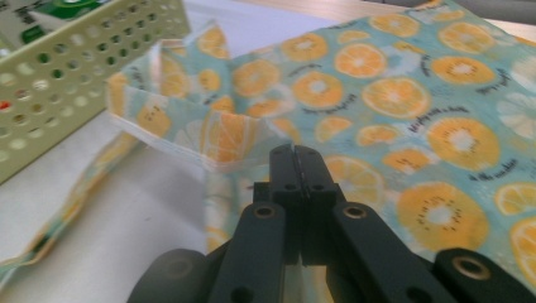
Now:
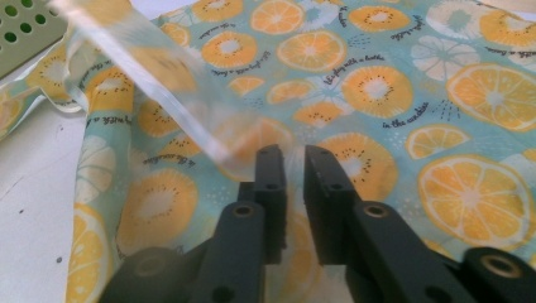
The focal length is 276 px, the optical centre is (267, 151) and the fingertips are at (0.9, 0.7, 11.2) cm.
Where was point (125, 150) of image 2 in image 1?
[236, 179]
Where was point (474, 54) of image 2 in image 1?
out of view
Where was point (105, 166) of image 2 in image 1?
[228, 194]
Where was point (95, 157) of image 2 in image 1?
[217, 187]
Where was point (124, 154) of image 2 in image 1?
[235, 182]
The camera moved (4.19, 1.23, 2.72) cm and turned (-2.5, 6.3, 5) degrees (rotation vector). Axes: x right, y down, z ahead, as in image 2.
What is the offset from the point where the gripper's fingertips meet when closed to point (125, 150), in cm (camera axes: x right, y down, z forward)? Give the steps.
Match in image 1: (236, 179)
Lens distortion: small
With the camera's turn undone = (236, 179) rotated by (2.5, -6.3, -5) degrees = (207, 171)
Shift in x = 207 − 125 = 82 px
Pixels from centre = 207 − 267 = -60 px
Depth = (focal length × move right − pixels from centre × move ahead) / shift = (276 × 4.19 − (-60) × 2.72) / 82 = (1156.44 − (-163.2)) / 82 = 1319.64 / 82 = 16.1 cm
Right of the camera = (x − centre x) × depth / focal length = (125 − 267) × 16.1 / 276 = -8.3 cm
Down from the camera = (y − centre y) × depth / focal length = (150 − 151) × 16.1 / 276 = -0.1 cm
Offset = (right, down, depth) − fingertips = (-8.3, -0.1, 16.1) − (0.9, 0.7, 11.2) = (-9.2, -0.8, 4.9) cm
Between the fingers? no
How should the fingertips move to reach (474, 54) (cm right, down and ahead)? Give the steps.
Match in image 1: out of view, so can't triangulate
Depth ≈ 18.4 cm
Right of the camera ≈ 14.0 cm
Down from the camera ≈ -6.5 cm
Offset = (right, down, depth) − fingertips = (14.0, -6.5, 18.4) − (0.9, 0.7, 11.2) = (13.1, -7.2, 7.2) cm
Between the fingers? no
